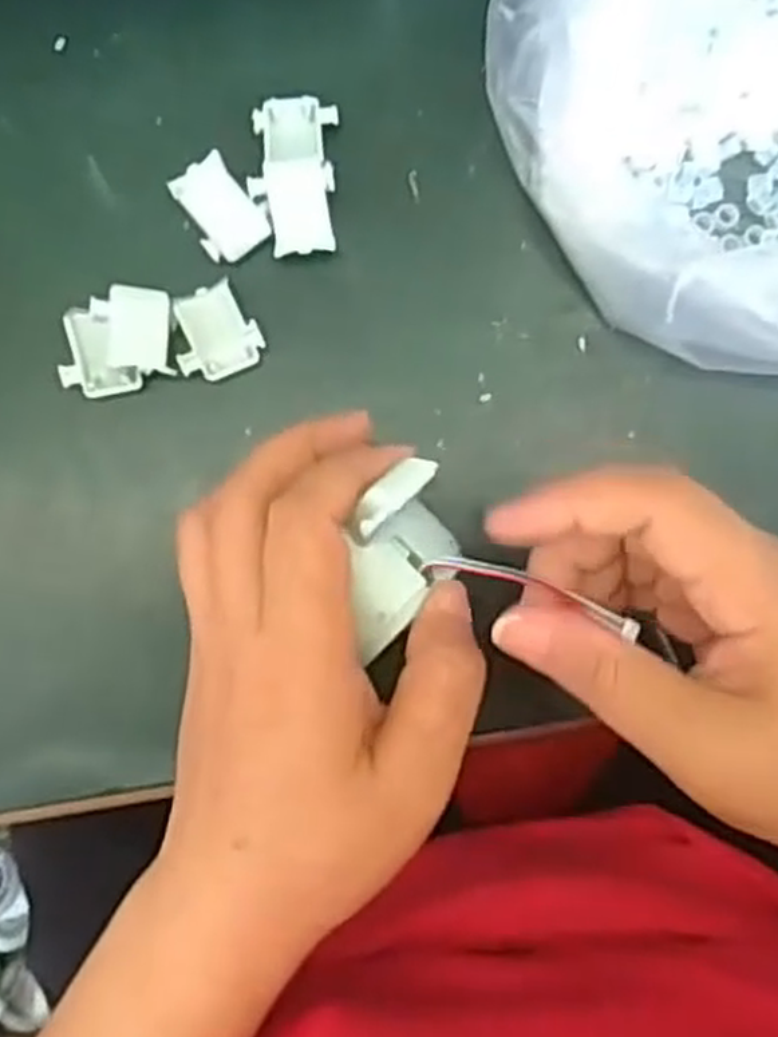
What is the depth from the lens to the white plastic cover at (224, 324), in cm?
35.4
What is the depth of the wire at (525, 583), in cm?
28.9
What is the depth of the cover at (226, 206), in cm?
35.6
